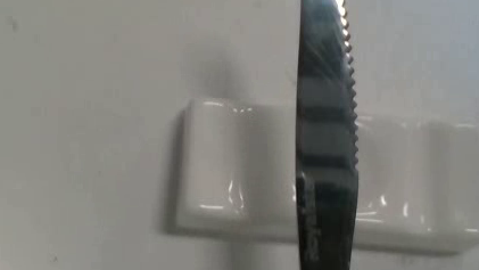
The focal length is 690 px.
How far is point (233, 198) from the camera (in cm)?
21.4
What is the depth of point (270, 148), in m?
0.218
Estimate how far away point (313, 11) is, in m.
0.163
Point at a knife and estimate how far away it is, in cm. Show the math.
Location: (327, 179)
Opposite edges: (296, 145), (355, 145)
Size in the image = 355 - 296 = 59 px
Actual size ~ 1.4 cm
Depth = focal length * actual size / size in the image = 690 * 1.4 / 59 = 16.4 cm
